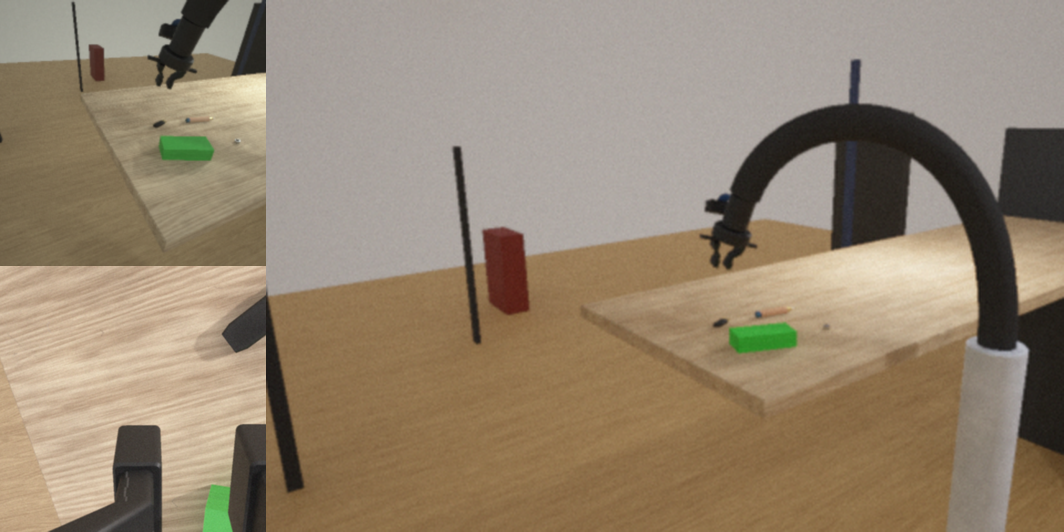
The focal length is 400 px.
quick q: point (125, 314) farther from cam than point (10, 512)? Return a boolean.
False
Can you tell how far point (152, 327) is from the camera? [m] Leave out the unit.
0.22
If I'm looking through this camera, how far away is point (138, 300)? [m] Leave out the unit.
0.22
Could you estimate how far point (209, 321) is from the camera? [m] Leave out the unit.
0.21
Depth of point (69, 382) from the viewer? [m] Leave out the unit.
0.24
Find the distance between point (168, 460) and the camera. [m] Leave out the unit.
0.23
